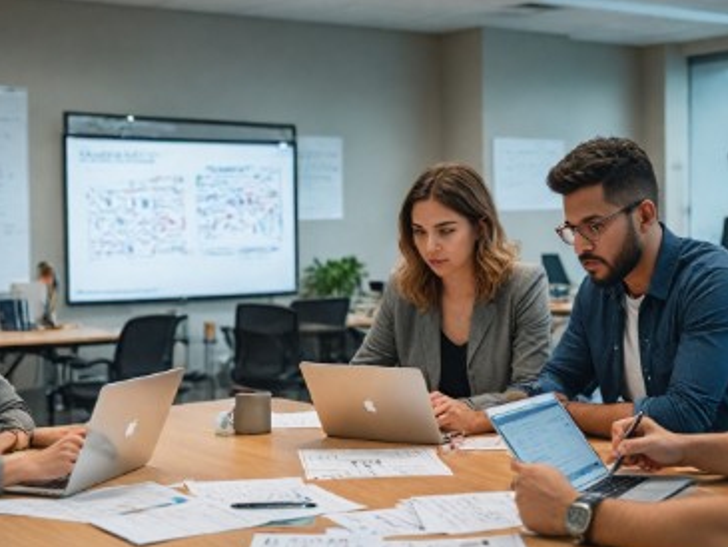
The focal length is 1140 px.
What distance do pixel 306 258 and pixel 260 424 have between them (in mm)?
5954

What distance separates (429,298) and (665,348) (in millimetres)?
780

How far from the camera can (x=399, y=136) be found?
9.21 metres

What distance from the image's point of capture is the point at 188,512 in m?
2.03

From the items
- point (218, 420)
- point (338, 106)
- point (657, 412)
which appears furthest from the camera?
point (338, 106)

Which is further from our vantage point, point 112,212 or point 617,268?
point 112,212

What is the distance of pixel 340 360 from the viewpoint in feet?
22.9

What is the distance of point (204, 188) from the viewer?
8125mm

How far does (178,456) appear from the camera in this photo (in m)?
2.56

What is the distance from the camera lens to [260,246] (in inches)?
332

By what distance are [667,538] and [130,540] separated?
2.75 feet

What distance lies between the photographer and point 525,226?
945 centimetres

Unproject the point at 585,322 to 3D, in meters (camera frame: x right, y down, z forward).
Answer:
(0.57, 0.12, 2.92)

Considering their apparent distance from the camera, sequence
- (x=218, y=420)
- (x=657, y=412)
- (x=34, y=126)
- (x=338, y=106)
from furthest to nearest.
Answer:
1. (x=338, y=106)
2. (x=34, y=126)
3. (x=218, y=420)
4. (x=657, y=412)

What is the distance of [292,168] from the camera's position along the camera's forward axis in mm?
8595

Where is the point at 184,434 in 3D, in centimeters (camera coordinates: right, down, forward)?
(-44, 40, 284)

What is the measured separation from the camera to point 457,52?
9280 mm

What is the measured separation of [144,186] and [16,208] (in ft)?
2.86

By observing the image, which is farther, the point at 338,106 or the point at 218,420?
the point at 338,106

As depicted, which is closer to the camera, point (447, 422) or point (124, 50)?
point (447, 422)

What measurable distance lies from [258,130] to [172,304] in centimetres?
144

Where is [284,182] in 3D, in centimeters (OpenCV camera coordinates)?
(-60, -68, 855)

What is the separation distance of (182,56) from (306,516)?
651 cm
